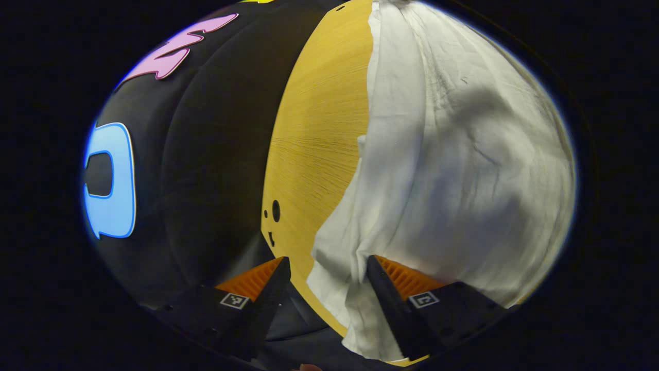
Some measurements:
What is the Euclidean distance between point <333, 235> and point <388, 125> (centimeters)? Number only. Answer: 13.4
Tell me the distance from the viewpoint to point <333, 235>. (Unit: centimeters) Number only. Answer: 17.0
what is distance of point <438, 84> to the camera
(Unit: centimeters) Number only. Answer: 8.1
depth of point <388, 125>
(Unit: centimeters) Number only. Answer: 12.2
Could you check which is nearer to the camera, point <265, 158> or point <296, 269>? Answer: point <296, 269>
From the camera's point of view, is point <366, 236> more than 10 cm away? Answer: Yes.
